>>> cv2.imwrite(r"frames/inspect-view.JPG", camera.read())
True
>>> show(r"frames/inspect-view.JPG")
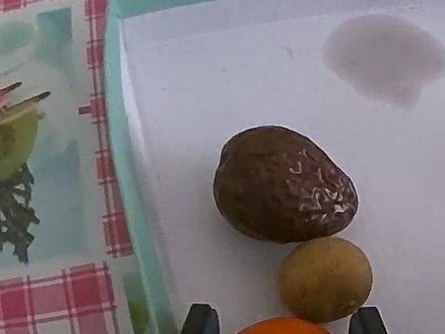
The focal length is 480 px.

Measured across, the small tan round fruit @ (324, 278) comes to 2.6 centimetres.
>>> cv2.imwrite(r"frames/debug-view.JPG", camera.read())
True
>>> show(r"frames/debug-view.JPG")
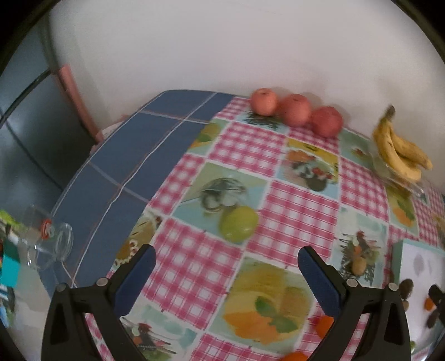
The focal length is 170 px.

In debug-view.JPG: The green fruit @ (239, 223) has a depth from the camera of 19.8 centimetres.
